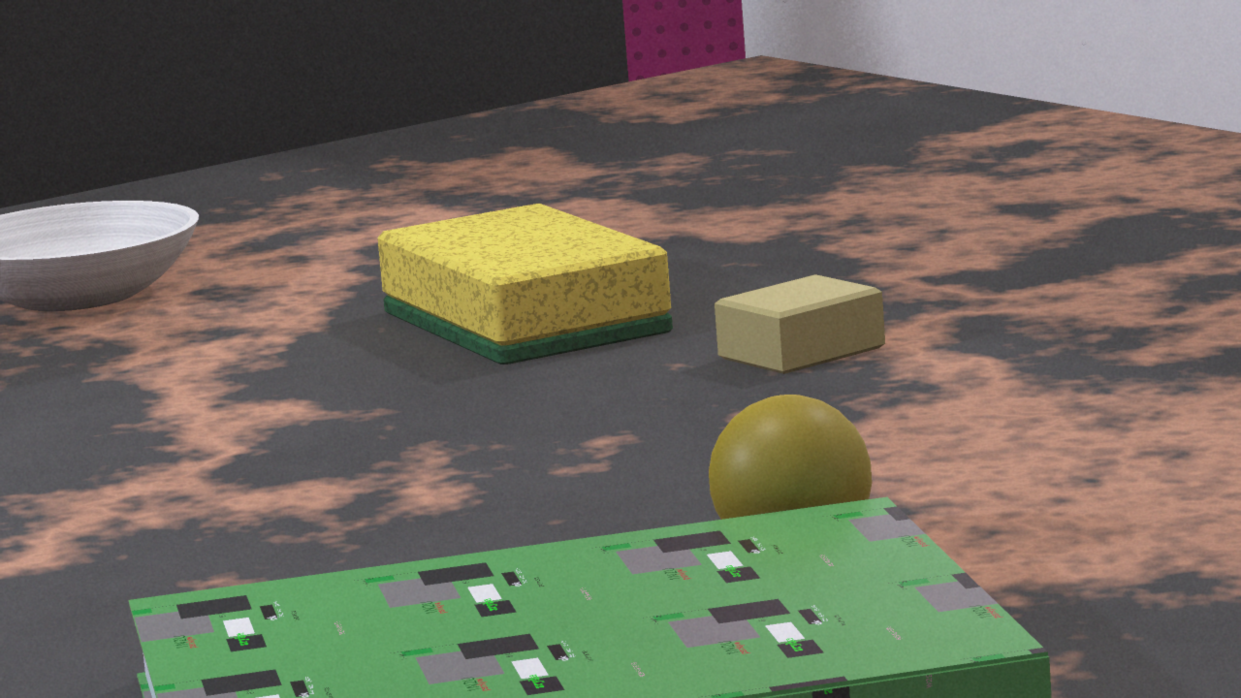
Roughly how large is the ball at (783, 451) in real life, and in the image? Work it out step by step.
Real size ≈ 4.1 cm
Edge pixels: (710, 462), (864, 441)
Apparent size = √((864 - 710)² + (462 - 441)²) = 155 px
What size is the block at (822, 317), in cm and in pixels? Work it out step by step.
Real size ≈ 5.3 cm
Edge pixels: (718, 344), (882, 303)
Apparent size = √((882 - 718)² + (344 - 303)²) = 169 px
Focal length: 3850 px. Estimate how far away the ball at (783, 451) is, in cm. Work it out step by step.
Depth = focal length × real size / apparent size = 3850 × 4.1 / 155 = 101.8 cm
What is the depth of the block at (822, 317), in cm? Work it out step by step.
Depth = focal length × real size / apparent size = 3850 × 5.3 / 169 = 120.7 cm
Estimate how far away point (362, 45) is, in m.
1.791
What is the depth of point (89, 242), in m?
1.410
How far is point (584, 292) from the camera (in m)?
1.242
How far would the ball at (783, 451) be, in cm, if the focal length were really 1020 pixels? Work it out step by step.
Depth = focal length × real size / apparent size = 1020 × 4.1 / 155 = 27.0 cm
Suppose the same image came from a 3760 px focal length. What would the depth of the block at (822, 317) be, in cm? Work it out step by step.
Depth = focal length × real size / apparent size = 3760 × 5.3 / 169 = 117.9 cm
